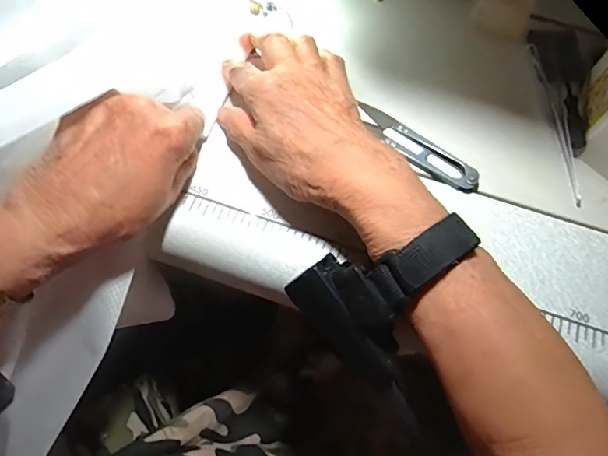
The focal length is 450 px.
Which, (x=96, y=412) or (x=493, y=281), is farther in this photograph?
(x=96, y=412)

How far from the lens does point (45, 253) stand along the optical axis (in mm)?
228

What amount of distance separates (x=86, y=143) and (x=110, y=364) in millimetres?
316

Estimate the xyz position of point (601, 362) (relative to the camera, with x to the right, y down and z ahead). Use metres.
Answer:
(0.173, 0.078, 0.263)

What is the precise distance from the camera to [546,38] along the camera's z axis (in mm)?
353

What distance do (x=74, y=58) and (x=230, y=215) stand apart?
0.509 feet

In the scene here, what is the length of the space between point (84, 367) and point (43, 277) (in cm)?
6.9

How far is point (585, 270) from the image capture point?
285mm

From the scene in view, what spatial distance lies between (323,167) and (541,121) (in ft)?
0.619

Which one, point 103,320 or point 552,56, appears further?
point 552,56

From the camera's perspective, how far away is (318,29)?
34.9cm

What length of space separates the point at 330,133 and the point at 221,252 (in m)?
0.102

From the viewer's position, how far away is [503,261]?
0.942ft

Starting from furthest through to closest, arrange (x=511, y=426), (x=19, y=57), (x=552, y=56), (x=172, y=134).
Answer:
(x=552, y=56) > (x=19, y=57) > (x=172, y=134) > (x=511, y=426)

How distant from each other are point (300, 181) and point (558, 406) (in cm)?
16.7

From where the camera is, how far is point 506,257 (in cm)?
28.8

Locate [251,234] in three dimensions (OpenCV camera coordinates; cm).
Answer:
(-3.4, 0.4, 29.1)

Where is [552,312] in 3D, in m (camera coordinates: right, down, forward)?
(0.151, 0.051, 0.275)

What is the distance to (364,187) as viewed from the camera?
24.1 centimetres

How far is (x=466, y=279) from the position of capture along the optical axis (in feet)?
0.736

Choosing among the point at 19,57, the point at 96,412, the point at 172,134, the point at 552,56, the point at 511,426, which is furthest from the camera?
the point at 96,412

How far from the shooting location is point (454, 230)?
0.741 ft

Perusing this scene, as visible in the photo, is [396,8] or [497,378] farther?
[396,8]
